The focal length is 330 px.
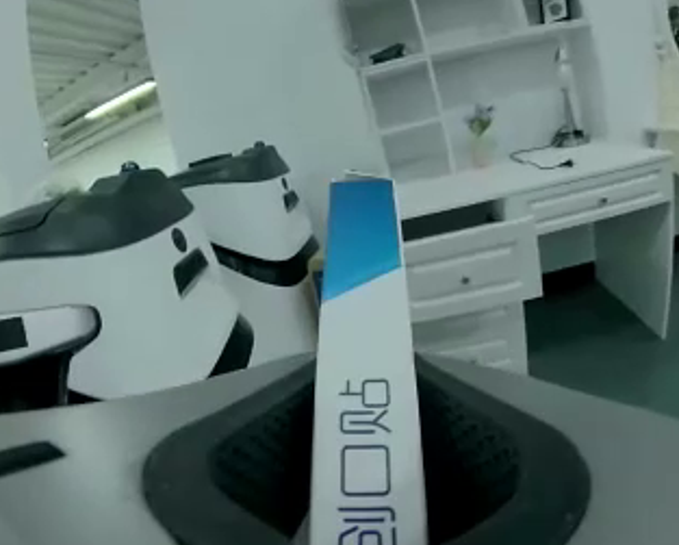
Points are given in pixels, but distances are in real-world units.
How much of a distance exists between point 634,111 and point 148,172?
1941 mm

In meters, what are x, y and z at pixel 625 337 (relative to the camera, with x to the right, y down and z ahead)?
(1.117, 0.322, 1.059)

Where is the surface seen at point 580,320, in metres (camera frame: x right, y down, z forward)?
(1.045, 0.259, 1.259)

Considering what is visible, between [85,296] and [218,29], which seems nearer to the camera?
[85,296]

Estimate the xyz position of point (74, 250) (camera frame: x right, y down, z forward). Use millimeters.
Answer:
(-406, -13, 440)

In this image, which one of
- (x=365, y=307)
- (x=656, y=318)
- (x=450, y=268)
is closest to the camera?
(x=365, y=307)

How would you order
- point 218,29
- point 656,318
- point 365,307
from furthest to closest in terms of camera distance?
point 218,29 > point 656,318 > point 365,307

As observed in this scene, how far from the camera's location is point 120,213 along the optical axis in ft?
1.676

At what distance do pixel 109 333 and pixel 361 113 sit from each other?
129.8 centimetres

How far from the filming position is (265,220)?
3.556 feet

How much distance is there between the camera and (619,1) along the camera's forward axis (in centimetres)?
86.0

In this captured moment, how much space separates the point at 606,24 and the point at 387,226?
5.968 feet

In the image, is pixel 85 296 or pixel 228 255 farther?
pixel 228 255

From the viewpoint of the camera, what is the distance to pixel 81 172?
432.3cm

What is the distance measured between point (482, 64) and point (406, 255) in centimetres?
105.6

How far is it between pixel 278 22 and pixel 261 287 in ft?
3.981

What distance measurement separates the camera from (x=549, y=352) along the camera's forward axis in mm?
1184

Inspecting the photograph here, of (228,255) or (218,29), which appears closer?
(228,255)

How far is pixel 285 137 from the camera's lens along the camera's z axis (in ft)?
4.910

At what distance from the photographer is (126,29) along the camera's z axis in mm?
2176

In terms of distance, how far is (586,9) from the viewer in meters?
0.787

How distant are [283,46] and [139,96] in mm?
3261

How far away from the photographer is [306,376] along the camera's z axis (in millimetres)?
91
